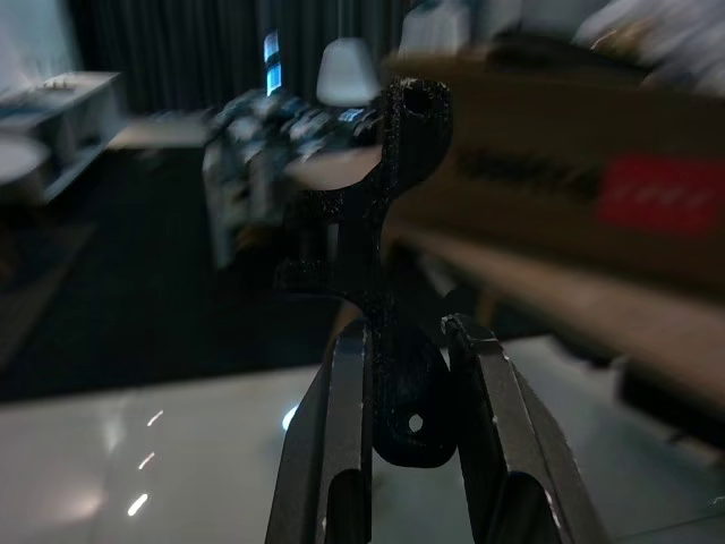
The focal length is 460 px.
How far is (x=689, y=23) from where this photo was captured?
1.656 ft

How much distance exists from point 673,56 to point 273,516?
0.60 meters

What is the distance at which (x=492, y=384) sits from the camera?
0.255ft

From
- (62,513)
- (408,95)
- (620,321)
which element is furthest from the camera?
(62,513)

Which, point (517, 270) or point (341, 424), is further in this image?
point (517, 270)

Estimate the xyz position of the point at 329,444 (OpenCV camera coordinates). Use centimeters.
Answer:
(-0.6, 2.6, 6.8)

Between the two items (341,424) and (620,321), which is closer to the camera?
(341,424)

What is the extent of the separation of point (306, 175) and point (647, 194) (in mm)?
510

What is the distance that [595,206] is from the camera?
469 mm

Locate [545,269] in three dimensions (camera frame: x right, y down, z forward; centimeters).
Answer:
(19.0, -0.1, 49.1)

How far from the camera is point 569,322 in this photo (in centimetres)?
42.7

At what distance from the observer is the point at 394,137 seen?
0.11 meters

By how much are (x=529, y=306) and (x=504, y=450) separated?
41.2 centimetres

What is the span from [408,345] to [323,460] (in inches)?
1.50

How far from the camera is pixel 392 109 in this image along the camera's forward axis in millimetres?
108

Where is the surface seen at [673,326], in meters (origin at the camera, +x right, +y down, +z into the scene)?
(0.277, 0.052, 0.415)

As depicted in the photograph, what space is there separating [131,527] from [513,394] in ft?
3.33

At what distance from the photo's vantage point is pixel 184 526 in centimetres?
86.1

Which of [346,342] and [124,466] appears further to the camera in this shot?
[124,466]

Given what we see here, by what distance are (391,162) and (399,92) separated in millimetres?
16

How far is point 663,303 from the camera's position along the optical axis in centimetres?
44.4

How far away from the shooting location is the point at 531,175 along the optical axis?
48.6 centimetres

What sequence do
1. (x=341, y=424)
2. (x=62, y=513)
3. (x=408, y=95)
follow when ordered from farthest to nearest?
(x=62, y=513) > (x=408, y=95) > (x=341, y=424)
